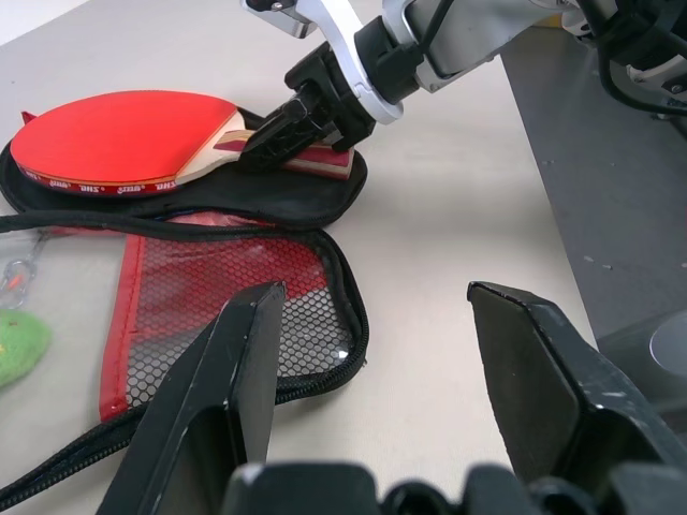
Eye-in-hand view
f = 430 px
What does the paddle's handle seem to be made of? It looks like wood.
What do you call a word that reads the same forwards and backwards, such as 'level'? A word like that is called a palindrome.
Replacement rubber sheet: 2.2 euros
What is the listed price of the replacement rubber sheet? The replacement rubber sheet is listed at 2.2 euros.
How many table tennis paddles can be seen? There is one table tennis paddle.
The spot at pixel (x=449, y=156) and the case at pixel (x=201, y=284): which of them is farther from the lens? I'd go with the spot at pixel (x=449, y=156).
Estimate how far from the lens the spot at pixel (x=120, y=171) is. Maybe 0.268 meters.
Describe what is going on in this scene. A robot arm with a black gripper is at the handle of a red table tennis paddle, which rests on an open black and red zip-up case on a pale table. The two dark jaws of another gripper are in the foreground. Part of a fuzzy green object shows at the left edge.
